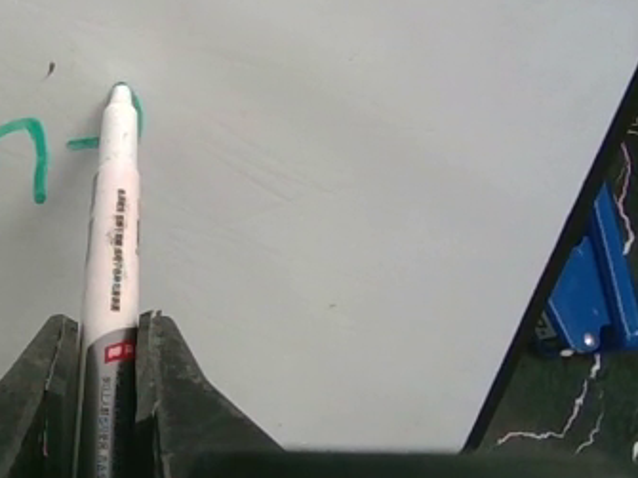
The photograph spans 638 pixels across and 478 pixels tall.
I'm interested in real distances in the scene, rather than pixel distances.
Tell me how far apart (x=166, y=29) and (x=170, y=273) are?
7.1cm

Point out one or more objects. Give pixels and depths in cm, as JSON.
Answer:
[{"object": "white marker", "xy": [115, 221], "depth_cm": 15.2}]

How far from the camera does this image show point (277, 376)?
0.263m

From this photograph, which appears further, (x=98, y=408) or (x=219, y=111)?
(x=219, y=111)

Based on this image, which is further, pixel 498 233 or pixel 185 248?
pixel 498 233

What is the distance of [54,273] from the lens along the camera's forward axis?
212 mm

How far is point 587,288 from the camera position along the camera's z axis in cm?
38.6

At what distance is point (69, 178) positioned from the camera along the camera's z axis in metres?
0.197

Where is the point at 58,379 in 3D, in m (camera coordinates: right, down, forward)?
(-0.036, 0.020, 0.111)

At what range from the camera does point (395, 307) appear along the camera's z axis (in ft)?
0.853

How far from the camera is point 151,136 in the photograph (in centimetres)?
19.8

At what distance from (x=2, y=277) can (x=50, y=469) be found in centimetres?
12.4

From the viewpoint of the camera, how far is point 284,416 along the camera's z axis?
0.907ft

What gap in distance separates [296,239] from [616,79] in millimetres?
93

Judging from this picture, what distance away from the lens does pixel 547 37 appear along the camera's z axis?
8.61 inches

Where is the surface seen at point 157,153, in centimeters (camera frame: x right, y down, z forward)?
(-4.0, -2.1, 20.2)

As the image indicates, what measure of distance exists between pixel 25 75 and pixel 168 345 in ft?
0.275

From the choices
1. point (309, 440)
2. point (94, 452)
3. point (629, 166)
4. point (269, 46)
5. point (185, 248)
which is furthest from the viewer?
point (629, 166)
